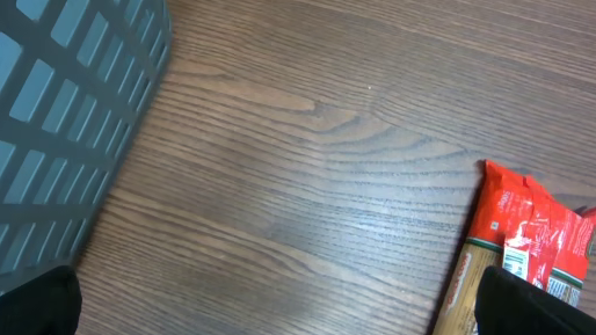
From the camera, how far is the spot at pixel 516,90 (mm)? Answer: 334 mm
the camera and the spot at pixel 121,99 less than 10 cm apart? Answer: No
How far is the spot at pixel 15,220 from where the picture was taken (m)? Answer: 0.171 m
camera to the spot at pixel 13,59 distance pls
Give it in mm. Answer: 132 mm
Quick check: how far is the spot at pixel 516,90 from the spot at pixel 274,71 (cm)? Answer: 21.0 cm
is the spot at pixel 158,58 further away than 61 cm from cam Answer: No
